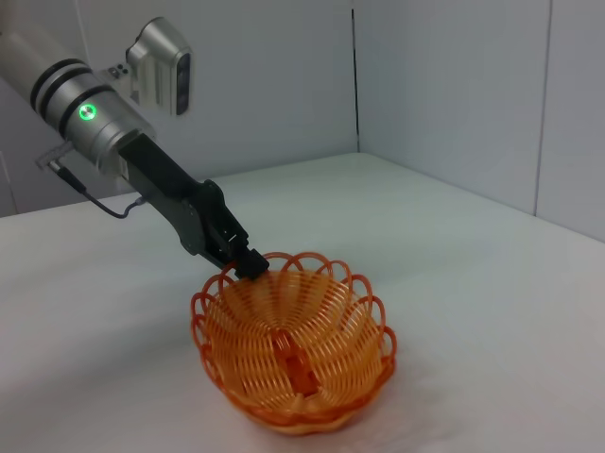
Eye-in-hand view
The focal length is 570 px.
Camera-to-pixel 417,29 range?
Depth: 0.758 m.
Is pixel 112,204 further back in the scene than pixel 426,379? True or false?
true
Judging from the image, how far is the flat bar seen at 291,363 from pixel 146,254?
Around 0.287 m, point to point.
Estimate the real-world distance between pixel 233,196 and pixel 426,379.
They're about 0.470 m apart.
Tell me if pixel 60,227 is farther away than the flat bar seen at 291,363. True or false?
true
